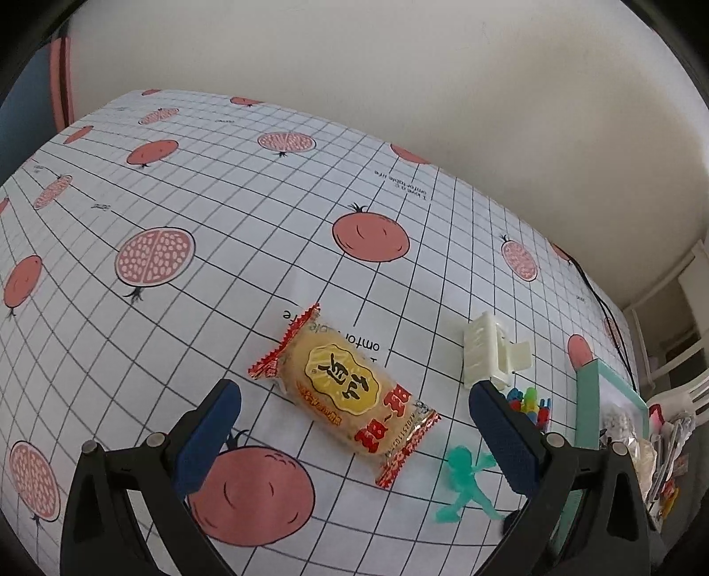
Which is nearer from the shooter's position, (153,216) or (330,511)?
(330,511)

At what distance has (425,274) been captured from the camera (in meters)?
0.226

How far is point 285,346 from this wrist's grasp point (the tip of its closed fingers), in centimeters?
3.9

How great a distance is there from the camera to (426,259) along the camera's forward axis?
0.778ft

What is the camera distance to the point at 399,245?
0.775ft

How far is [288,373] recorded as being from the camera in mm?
133

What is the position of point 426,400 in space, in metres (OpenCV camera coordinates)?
(0.049, 0.064, 0.168)

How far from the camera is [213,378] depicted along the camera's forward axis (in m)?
0.139

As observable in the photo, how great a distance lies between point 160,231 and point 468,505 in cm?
30.9

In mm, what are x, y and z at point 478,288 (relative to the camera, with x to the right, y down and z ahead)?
(118, -15, 238)

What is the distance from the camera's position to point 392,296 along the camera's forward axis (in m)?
0.204

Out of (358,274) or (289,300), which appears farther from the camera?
(358,274)

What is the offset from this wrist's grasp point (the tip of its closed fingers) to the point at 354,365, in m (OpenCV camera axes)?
(0.001, -0.003, 0.010)

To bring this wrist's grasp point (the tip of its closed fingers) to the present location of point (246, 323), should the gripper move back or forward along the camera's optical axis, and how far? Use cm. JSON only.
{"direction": "forward", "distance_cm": 3.2}

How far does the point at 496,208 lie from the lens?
34.1 cm

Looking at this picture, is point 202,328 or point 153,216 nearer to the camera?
point 202,328

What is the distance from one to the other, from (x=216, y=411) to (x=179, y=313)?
102mm

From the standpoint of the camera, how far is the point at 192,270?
6.63 inches

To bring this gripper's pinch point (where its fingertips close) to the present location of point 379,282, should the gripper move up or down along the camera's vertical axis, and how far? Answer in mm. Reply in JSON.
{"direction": "up", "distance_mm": 52}

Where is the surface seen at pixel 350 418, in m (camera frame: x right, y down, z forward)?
(-0.001, 0.057, 0.127)

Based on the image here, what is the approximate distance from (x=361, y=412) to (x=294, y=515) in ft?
0.236

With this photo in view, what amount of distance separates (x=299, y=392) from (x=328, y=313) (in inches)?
2.53

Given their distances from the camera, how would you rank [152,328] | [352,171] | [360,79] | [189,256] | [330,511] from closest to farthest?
[330,511] < [152,328] < [189,256] < [352,171] < [360,79]

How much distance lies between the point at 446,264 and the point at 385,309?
0.288ft

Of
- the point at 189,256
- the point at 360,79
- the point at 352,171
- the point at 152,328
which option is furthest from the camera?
the point at 360,79

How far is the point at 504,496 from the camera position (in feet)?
0.462

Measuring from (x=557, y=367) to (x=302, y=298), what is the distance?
0.855 feet
